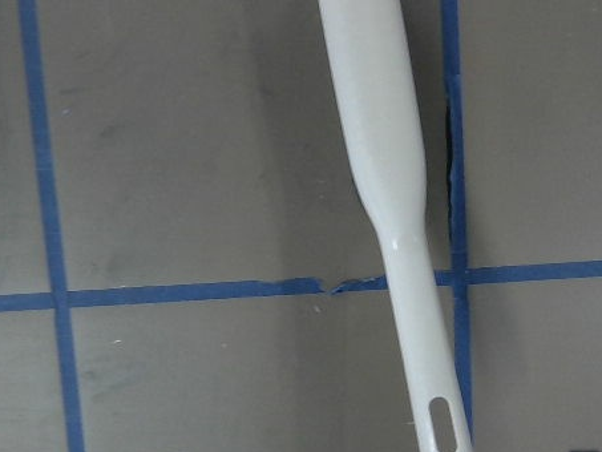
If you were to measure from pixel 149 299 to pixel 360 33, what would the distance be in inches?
7.65

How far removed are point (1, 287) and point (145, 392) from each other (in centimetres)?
10.4

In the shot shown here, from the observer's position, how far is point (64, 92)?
358 mm

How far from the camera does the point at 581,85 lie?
1.155ft

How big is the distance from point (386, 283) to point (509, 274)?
0.075m

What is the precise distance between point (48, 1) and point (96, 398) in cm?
23.1

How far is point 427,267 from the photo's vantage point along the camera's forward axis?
0.995 ft

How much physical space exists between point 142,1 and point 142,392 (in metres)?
0.228

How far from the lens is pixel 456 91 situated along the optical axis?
0.353 meters

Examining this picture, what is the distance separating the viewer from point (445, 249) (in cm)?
36.3

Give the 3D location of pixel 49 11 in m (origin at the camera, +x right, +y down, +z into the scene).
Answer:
(-0.140, -0.120, 0.354)

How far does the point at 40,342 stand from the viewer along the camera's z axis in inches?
14.68

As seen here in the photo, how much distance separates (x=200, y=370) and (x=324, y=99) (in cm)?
17.8

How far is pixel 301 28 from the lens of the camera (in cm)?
35.2

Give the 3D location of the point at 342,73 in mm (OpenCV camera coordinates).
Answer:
(21, -75, 306)

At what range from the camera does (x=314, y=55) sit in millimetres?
353

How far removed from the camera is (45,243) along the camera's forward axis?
367mm

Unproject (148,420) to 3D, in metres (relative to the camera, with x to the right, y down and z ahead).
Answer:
(-0.093, 0.118, 0.376)
